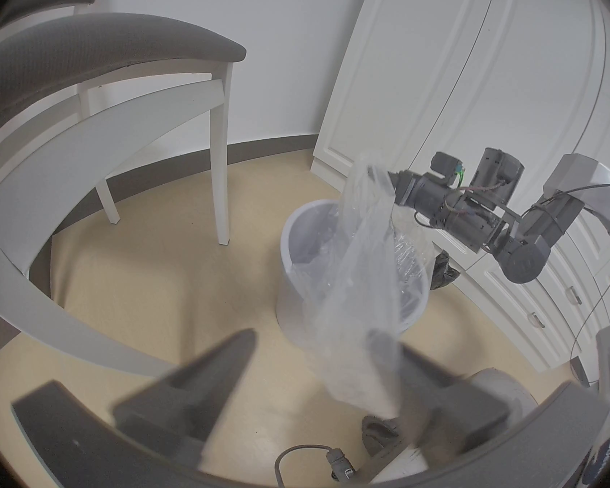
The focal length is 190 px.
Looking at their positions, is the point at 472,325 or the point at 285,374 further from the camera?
the point at 472,325

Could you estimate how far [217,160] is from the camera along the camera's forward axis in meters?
0.309

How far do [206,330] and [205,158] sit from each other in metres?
0.622

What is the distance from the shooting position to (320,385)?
32.8cm

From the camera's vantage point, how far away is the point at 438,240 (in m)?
0.590

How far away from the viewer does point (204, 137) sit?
58.1 cm

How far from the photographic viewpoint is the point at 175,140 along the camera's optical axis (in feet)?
1.665

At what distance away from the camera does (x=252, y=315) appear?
15.37 inches

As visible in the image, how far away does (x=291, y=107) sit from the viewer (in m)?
0.758

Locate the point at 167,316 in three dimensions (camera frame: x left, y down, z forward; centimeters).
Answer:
(29.1, 15.6, 32.9)

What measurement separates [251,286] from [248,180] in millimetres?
459

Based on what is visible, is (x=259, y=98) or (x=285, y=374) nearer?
(x=285, y=374)

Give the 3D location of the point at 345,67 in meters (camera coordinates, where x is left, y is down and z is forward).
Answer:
(-0.145, -0.642, 0.508)

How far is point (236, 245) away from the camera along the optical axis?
49.5 cm

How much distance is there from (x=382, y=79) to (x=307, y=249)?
24.29 inches

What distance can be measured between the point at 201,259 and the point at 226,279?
8.7 centimetres

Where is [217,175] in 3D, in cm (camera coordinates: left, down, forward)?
(17.3, -13.2, 33.3)

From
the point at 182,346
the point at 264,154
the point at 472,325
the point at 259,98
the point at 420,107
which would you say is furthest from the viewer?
the point at 264,154

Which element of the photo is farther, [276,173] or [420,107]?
[276,173]

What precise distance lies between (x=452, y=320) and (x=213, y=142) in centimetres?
82.8

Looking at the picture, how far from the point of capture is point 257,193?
66.6 centimetres

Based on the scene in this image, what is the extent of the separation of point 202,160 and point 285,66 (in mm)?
512

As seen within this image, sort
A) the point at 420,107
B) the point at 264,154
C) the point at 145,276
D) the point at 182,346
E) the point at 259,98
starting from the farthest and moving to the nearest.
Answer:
the point at 264,154 → the point at 259,98 → the point at 420,107 → the point at 145,276 → the point at 182,346
